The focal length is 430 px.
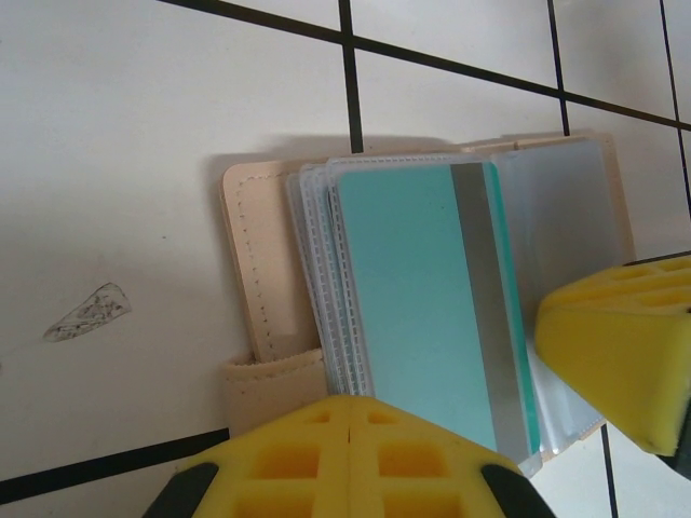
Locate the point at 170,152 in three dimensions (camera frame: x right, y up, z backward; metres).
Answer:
(-0.038, 0.024, -0.093)

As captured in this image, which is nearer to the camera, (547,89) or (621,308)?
(621,308)

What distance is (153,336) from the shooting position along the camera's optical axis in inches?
3.45

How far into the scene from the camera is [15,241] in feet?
0.255

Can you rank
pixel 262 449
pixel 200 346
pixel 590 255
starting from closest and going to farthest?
1. pixel 262 449
2. pixel 200 346
3. pixel 590 255

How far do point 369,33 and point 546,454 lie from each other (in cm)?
13.9

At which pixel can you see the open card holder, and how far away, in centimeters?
(254, 270), 9.8 centimeters

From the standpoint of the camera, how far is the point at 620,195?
0.589 feet

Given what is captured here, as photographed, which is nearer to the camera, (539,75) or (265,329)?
(265,329)

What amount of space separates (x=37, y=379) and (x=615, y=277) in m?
0.148

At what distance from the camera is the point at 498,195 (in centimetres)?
12.1

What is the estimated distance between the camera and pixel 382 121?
0.123m

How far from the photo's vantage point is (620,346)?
3.91 inches

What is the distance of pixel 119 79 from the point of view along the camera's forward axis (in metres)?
0.089

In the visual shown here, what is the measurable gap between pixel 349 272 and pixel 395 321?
0.053 ft

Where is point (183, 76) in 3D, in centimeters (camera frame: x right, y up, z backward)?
(-3.6, 4.2, -9.6)

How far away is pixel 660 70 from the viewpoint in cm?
21.5
